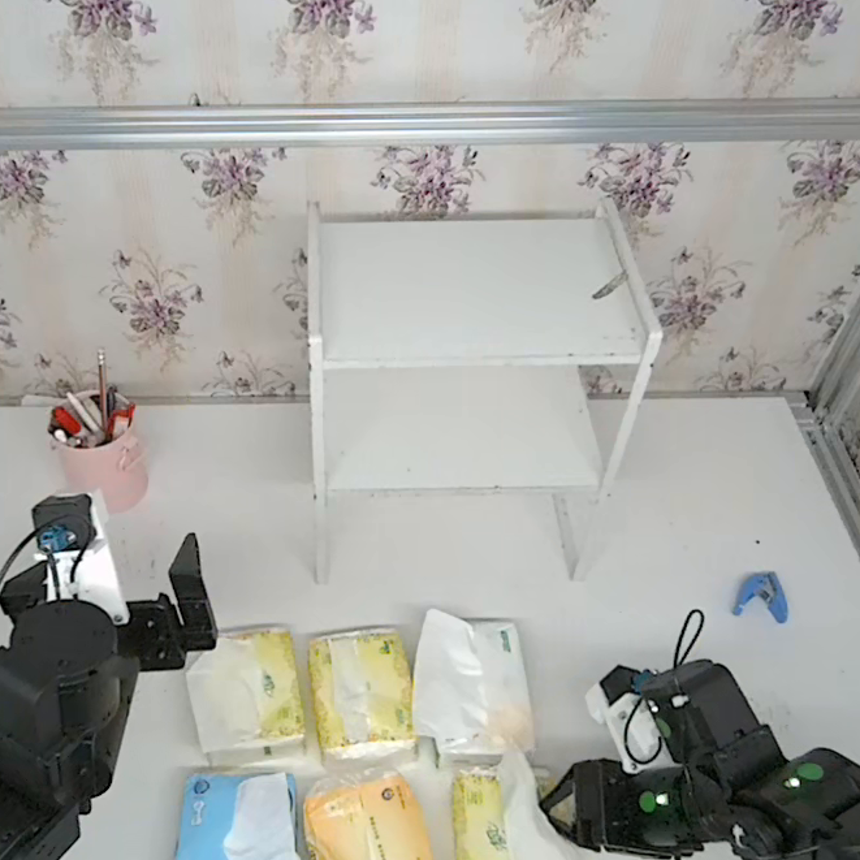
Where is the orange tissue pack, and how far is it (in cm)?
(368, 835), 84.1 cm
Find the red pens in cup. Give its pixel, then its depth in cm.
(85, 420), 107.1 cm
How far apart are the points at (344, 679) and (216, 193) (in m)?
0.547
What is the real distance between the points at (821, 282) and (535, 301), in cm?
51.6
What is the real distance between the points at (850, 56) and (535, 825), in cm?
80.3
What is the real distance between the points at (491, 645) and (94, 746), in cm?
49.4
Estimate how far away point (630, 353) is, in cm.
80.5
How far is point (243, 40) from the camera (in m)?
0.925
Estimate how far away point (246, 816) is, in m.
0.828
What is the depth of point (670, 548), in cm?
109.4
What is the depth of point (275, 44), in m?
0.930
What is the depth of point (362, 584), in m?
1.051
